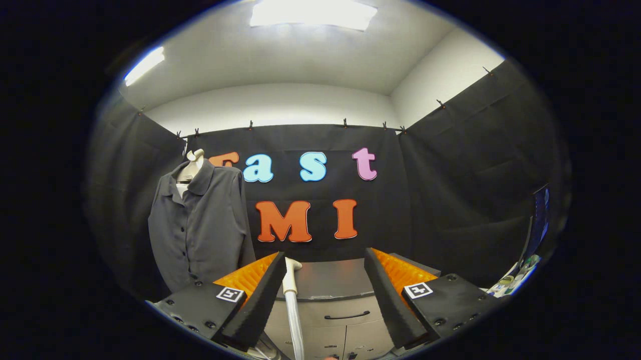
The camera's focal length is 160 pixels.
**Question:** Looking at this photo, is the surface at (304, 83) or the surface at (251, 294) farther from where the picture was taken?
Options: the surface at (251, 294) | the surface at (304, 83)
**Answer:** the surface at (304, 83)

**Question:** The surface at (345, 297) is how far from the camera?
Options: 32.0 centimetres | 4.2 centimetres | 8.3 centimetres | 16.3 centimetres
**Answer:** 32.0 centimetres

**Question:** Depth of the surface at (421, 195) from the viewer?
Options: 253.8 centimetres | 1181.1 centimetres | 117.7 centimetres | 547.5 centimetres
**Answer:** 117.7 centimetres

